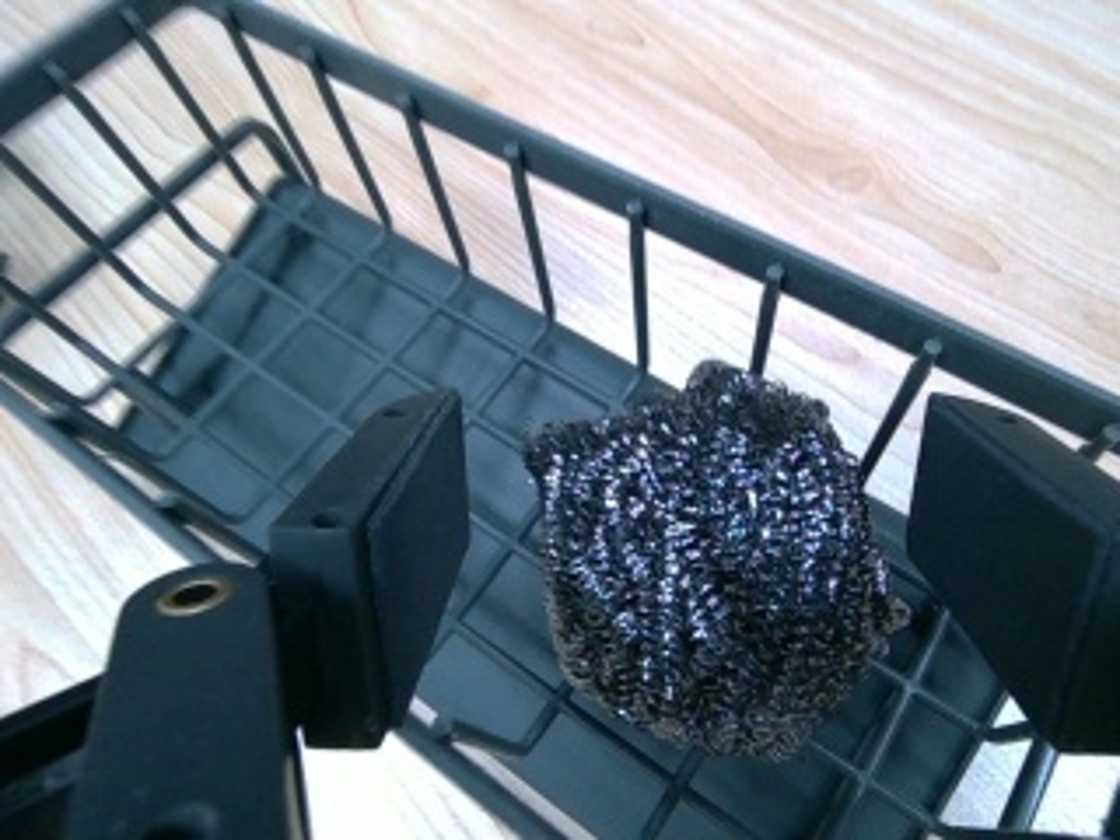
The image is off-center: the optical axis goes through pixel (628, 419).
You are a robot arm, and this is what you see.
Give the position of the steel-wool scouring ball in the camera frame (x forward, y right, z down), in m. Answer: (0.111, 0.014, 0.028)
